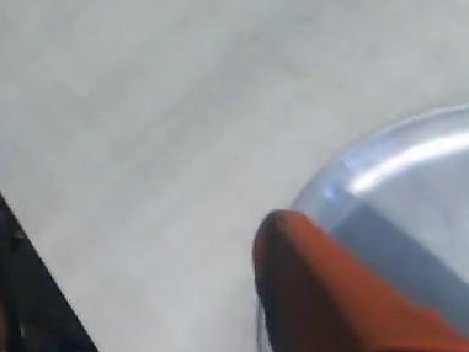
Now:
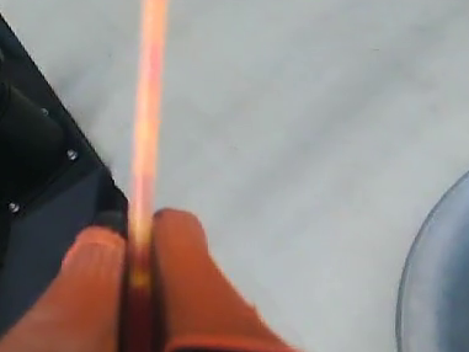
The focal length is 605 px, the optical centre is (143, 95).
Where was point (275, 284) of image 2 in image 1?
[142, 284]
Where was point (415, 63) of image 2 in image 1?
[282, 58]
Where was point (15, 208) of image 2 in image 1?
out of view
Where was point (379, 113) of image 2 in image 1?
[248, 108]
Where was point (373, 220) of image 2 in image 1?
[237, 216]
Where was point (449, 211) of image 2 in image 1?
[304, 207]
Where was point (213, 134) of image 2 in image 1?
[90, 129]
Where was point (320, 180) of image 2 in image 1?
[190, 176]
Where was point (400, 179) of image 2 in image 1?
[263, 174]
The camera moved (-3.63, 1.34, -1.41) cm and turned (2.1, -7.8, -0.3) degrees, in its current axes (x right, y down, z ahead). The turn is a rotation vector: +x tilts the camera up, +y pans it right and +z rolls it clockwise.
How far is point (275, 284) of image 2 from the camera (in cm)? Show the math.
In image 1: (142, 284)
Lens distortion: small
Corrected for the turn = (142, 284) rotated by (-2.1, 7.8, 0.3) degrees = (224, 311)
Parallax in x = 224 - 275 = -51 px
Pixels from centre = 224 - 143 = 81 px
Depth = (focal length · move right - pixels from centre · move ahead) / parallax = (605 · (-3.63) - 81 · (-1.41)) / (-51) = (-2196.15 - (-114.21)) / (-51) = -2081.94 / (-51) = 40.8 cm
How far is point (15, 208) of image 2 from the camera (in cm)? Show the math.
In image 1: out of view, so can't triangulate
Depth ≈ 55.3 cm
